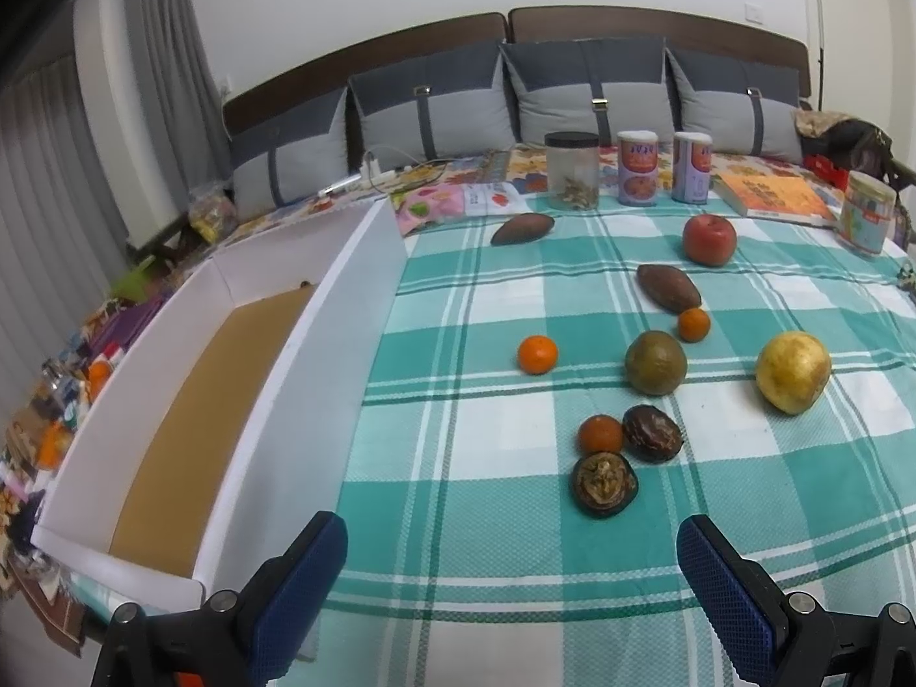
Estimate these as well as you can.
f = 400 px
Suppose the picture is rotated 270 degrees clockwise. Is the red apple then in the bottom or top half?
[1] top
[2] bottom
1
Moving your eyes downward from the top of the picture, which do you hit first: the greenish-brown round fruit at pixel (657, 365) or the red apple?
[1] the red apple
[2] the greenish-brown round fruit
1
If the red apple should be pushed toward the small orange tangerine at pixel (538, 354), do the fingers go on its left or right side in the camera image?
[1] right
[2] left
1
If I tell someone to run a cable straight from the camera to one object, which needs more cable, the dark wrinkled round fruit at pixel (603, 477) or the red apple?
[1] the red apple
[2] the dark wrinkled round fruit
1
In 'the dark wrinkled round fruit at pixel (603, 477) is ___ the camera than the red apple', which phrase, farther from or closer to, would make the sentence wrong?
[1] closer to
[2] farther from
2
If a hook dragged the dark wrinkled round fruit at pixel (603, 477) horizontally until it lined up with the picture's centre, would it move right or left?
[1] right
[2] left
2
